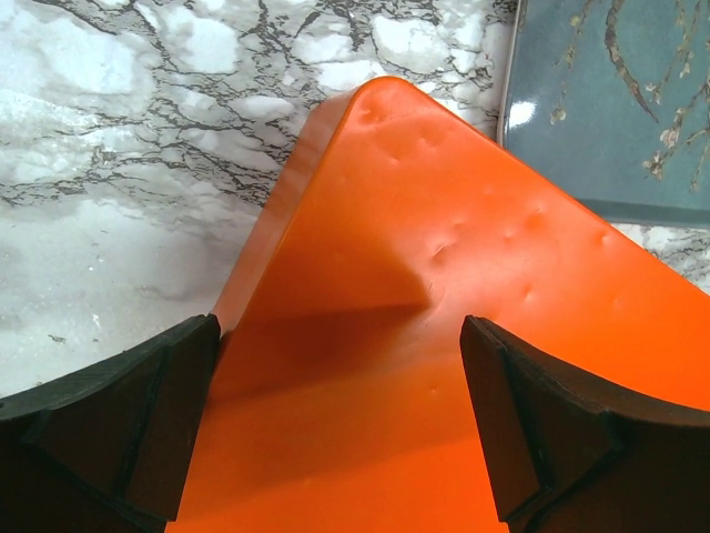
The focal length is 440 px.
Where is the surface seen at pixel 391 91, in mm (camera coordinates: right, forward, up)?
(10, 132, 55)

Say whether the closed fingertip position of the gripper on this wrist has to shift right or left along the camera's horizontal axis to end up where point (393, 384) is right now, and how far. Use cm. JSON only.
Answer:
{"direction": "right", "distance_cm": 2.0}

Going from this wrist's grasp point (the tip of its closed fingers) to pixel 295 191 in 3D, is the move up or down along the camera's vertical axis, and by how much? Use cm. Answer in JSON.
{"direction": "up", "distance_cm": 4.5}

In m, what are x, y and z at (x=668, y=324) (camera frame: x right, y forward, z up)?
(0.143, 0.198, -0.024)

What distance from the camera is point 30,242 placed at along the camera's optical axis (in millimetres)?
173

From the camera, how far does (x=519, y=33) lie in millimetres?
213

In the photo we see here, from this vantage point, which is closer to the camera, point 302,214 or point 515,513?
point 515,513

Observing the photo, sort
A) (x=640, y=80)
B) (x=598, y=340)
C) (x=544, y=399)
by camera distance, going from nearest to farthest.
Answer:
1. (x=544, y=399)
2. (x=598, y=340)
3. (x=640, y=80)

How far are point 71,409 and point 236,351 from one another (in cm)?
6.7

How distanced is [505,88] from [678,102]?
0.122m

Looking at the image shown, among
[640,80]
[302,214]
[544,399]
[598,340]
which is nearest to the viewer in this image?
[544,399]

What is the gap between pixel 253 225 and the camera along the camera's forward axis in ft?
0.654

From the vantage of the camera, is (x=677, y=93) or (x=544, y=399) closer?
(x=544, y=399)

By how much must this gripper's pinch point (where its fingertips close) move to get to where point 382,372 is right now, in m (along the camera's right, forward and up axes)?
(0.015, 0.010, -0.018)

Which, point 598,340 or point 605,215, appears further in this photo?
point 605,215

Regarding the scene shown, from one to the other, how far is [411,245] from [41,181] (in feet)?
0.481

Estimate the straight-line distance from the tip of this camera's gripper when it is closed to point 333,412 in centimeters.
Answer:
3.3

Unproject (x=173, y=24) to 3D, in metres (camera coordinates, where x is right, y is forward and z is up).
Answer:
(-0.073, 0.170, 0.097)

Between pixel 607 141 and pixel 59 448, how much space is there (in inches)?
11.06

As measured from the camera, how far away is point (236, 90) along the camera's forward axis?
0.183 m

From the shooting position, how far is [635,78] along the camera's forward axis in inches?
9.52

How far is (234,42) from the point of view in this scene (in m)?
0.179

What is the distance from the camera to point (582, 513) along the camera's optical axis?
7.4 cm

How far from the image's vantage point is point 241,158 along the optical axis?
0.627 ft

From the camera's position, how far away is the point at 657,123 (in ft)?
0.839

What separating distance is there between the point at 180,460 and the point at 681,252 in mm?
335

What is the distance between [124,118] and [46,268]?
0.228 feet
